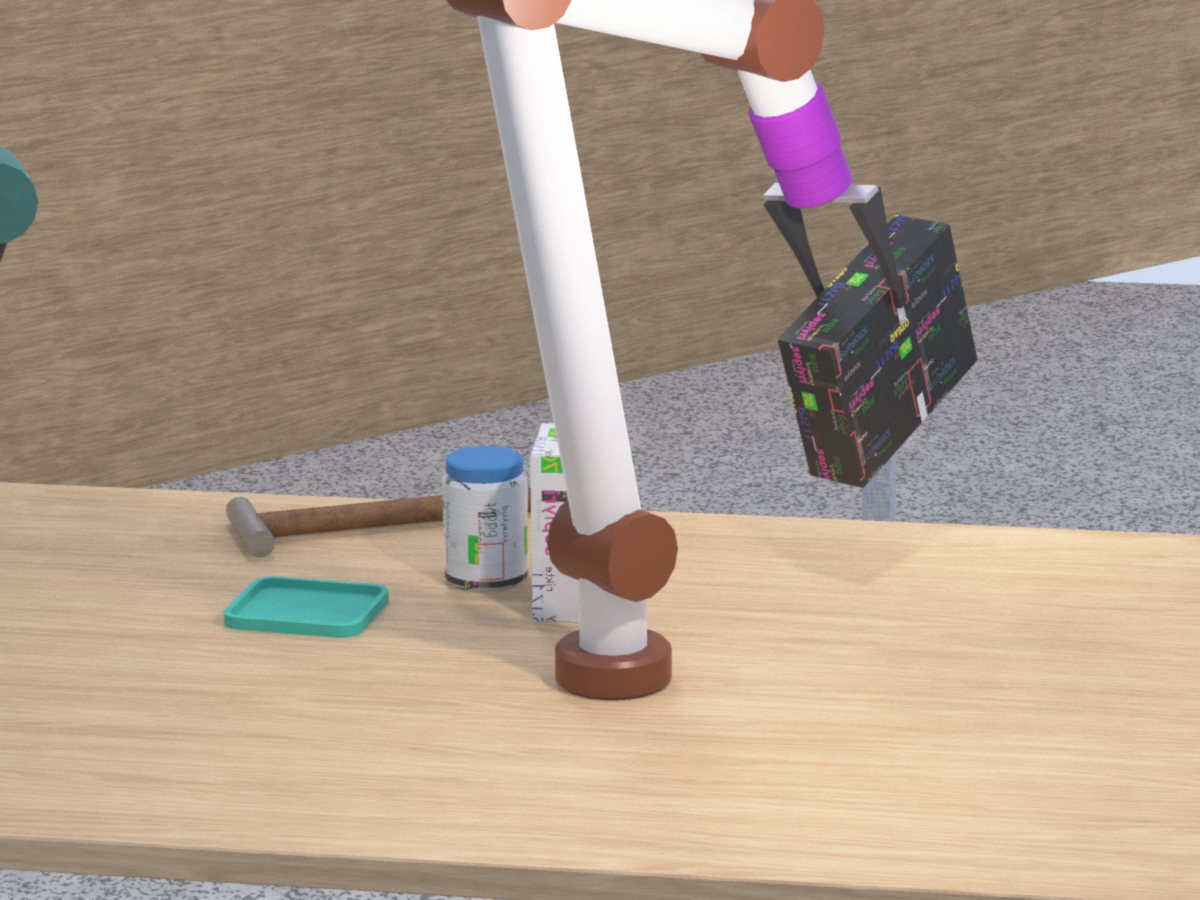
Q1. Give me the width of the box at pixel column 878, row 353, please. Use m.
A1. 0.22

Q2. What is the longest dimension of the jar (m)?
A2. 0.14

Q3. How wide does the hand have to open to take the jar (m)?
A3. 0.08

Q4. camera to the tray distance pls
Use m.
A4. 3.70

Q5. Tell me the distance from the viewpoint to the box at pixel column 878, row 353. Use m.
A5. 3.58

